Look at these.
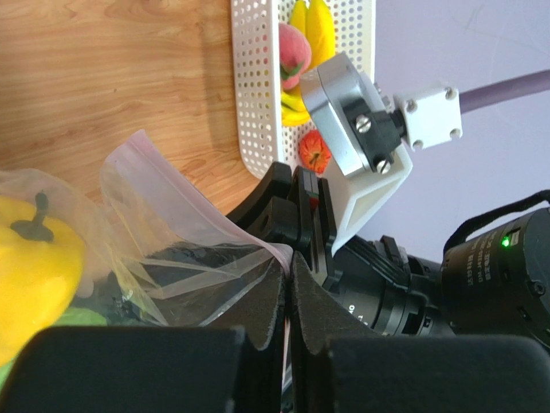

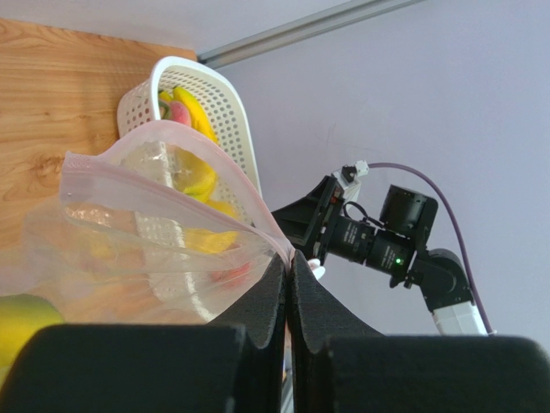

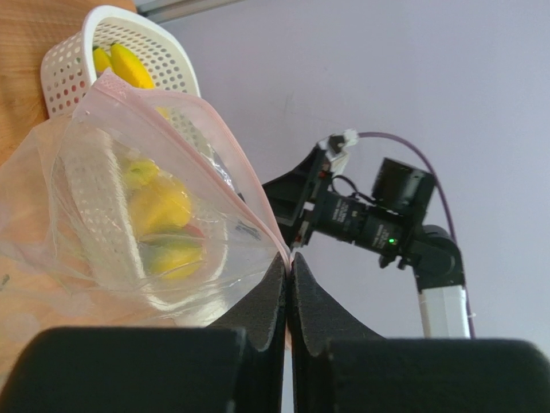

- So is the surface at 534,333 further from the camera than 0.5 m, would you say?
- yep
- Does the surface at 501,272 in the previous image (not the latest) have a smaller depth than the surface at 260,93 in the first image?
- nope
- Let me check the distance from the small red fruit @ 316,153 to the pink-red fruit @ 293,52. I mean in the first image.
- 0.157 m
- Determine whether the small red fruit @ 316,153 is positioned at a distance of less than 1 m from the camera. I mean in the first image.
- yep
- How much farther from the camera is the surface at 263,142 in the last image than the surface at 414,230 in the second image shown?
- 0.238 m
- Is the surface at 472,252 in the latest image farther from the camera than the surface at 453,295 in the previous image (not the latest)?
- yep
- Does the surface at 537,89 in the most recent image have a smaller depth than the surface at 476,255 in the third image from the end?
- nope
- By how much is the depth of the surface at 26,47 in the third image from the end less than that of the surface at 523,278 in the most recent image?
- 0.383 m
